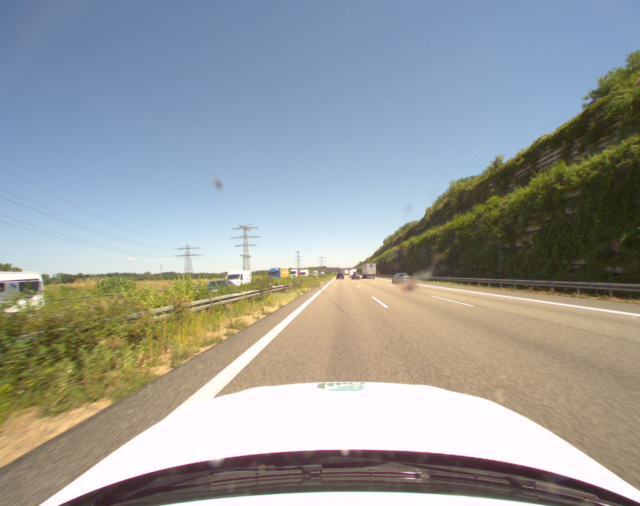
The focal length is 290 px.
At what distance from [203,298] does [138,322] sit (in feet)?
11.3

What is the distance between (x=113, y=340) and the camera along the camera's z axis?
5.01 meters

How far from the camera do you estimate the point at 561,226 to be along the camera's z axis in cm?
2123

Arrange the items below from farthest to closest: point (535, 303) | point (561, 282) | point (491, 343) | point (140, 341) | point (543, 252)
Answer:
point (543, 252), point (561, 282), point (535, 303), point (491, 343), point (140, 341)

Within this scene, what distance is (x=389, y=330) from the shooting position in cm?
745

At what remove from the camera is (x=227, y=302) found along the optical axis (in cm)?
1167

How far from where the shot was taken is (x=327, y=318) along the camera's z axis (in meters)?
9.92

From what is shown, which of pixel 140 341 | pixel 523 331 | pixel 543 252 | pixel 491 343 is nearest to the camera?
pixel 140 341

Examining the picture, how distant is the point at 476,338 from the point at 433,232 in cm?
4993

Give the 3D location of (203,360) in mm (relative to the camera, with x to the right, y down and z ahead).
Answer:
(-2068, 1907, 5284)

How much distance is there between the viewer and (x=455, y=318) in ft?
30.1

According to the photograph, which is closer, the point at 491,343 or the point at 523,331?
the point at 491,343

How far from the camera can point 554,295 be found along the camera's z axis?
16.1m

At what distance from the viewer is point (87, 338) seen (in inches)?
198

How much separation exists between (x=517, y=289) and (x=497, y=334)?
58.1ft

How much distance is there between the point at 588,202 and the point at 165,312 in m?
25.2

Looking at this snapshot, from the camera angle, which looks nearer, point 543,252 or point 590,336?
point 590,336

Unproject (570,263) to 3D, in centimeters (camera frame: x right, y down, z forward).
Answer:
(1775, 79, 1984)

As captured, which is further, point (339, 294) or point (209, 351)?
point (339, 294)

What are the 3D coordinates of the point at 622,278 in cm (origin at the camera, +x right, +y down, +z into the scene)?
(1731, 145, 1579)

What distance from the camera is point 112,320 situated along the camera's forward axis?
5.60 m

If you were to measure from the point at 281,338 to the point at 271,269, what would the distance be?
243 feet

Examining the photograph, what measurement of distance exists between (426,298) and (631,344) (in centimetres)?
1127
